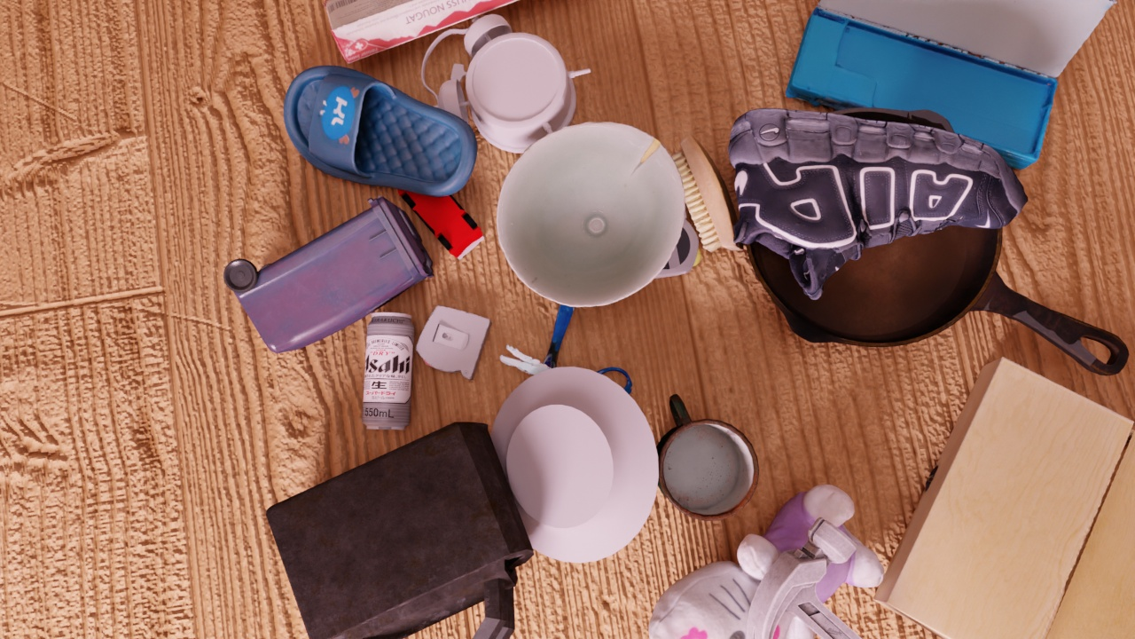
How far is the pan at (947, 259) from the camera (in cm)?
74.9
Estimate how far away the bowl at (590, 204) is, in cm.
76.0
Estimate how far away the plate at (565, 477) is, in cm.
71.8
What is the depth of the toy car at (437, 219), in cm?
78.7
